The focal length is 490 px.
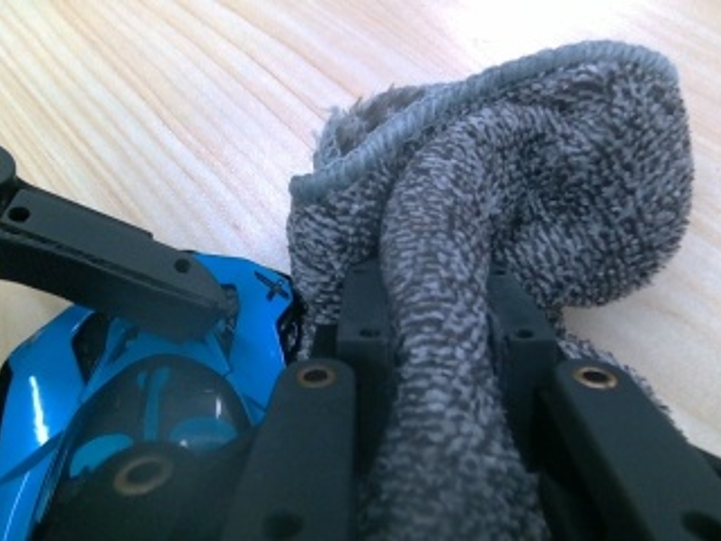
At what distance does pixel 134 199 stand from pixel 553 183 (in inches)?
5.03

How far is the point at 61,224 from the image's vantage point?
3.60 inches

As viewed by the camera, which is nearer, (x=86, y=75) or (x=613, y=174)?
(x=613, y=174)

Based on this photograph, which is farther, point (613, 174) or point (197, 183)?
point (197, 183)

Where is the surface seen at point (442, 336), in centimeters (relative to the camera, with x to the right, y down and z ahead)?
(1.1, 0.9, 6.5)

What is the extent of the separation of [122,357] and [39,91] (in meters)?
0.131

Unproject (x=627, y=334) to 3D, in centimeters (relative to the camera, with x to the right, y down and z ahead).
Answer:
(6.9, 1.7, 12.4)

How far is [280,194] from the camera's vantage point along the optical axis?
0.502ft

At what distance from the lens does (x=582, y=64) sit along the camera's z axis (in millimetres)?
83

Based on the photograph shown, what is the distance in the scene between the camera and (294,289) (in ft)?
0.358

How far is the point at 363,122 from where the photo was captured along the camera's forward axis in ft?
0.323

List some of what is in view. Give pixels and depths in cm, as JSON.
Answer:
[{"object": "grey terry cloth", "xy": [503, 226], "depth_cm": 8.7}]

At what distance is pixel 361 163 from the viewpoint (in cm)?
8.9

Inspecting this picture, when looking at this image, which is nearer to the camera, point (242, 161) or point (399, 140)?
point (399, 140)

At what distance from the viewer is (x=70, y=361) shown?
4.24 inches

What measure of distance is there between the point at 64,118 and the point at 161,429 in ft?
0.452

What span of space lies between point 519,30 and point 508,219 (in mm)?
125

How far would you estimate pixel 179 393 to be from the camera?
9.8 cm
